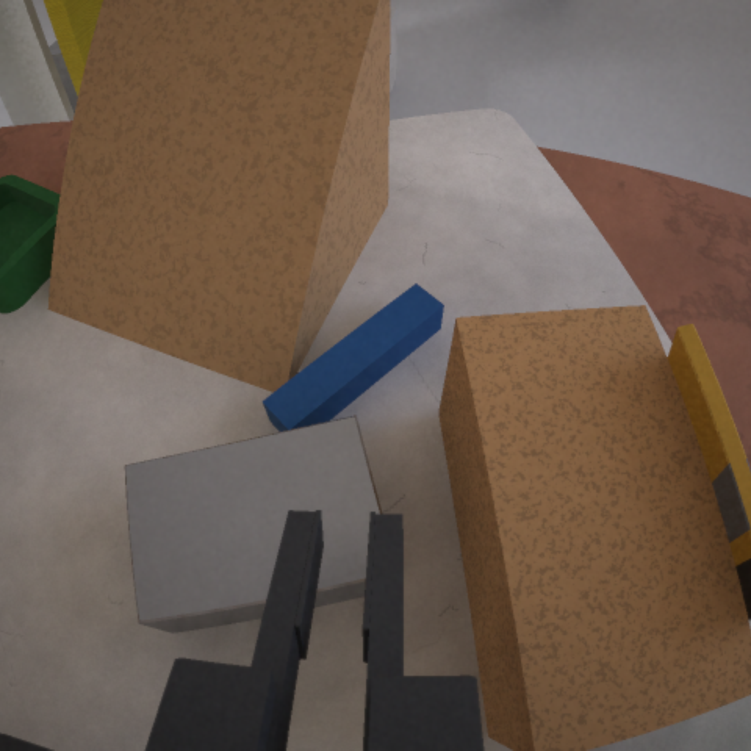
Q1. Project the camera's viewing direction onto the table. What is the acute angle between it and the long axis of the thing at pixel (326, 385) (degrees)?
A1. 48°.

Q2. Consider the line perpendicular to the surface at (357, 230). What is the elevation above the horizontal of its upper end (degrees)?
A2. 0°.

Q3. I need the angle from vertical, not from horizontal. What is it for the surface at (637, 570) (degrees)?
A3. 90°.

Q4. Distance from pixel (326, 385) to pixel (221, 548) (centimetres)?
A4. 7.1 centimeters.

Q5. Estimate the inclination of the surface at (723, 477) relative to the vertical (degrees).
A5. 15°.

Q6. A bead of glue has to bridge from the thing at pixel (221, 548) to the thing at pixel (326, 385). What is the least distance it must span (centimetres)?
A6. 0.7 centimeters.

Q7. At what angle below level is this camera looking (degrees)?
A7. 59°.

